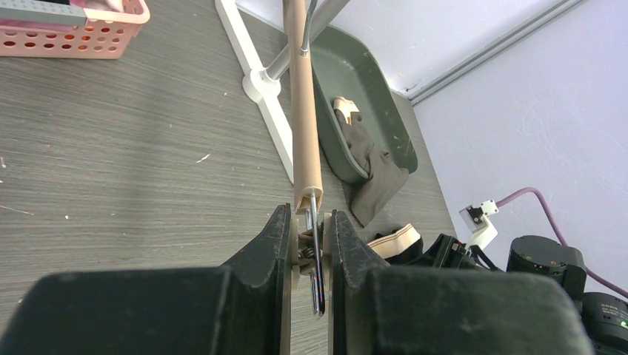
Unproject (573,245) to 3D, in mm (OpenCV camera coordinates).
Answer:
(571, 146, 694)

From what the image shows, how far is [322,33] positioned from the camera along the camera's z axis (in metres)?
0.679

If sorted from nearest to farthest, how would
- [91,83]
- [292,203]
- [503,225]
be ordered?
[91,83] → [292,203] → [503,225]

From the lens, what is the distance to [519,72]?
82.1 cm

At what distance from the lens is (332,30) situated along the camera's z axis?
687 mm

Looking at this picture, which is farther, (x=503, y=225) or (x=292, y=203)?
(x=503, y=225)

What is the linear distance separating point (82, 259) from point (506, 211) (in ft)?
2.818

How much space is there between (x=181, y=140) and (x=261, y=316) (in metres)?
0.388

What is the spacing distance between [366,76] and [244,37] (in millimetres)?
343

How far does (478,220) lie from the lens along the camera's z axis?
0.446 m

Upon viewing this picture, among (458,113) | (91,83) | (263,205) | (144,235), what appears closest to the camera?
(144,235)

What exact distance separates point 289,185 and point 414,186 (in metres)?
0.399

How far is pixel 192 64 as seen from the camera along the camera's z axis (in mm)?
461

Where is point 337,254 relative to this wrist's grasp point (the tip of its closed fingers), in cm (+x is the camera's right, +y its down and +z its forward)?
(0.9, 0.4, -5.9)

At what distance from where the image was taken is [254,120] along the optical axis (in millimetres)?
499

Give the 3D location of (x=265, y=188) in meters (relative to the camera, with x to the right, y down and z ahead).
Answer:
(-0.069, 0.012, 0.461)

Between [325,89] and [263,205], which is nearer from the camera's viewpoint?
[263,205]

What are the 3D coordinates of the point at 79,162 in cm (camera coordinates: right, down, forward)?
(-23.2, -1.7, 31.4)

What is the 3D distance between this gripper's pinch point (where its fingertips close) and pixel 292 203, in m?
0.337

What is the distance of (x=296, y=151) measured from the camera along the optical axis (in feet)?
0.518

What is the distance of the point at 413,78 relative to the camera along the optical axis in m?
0.943

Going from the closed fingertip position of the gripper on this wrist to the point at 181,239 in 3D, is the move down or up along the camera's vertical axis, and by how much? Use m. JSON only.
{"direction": "down", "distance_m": 0.048}

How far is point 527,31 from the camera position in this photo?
31.55 inches

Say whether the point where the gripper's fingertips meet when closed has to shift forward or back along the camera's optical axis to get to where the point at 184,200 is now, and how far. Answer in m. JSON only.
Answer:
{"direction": "forward", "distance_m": 0.222}

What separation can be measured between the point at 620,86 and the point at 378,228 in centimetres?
60.8

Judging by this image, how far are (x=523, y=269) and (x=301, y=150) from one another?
0.331 m

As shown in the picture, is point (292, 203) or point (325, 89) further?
point (325, 89)
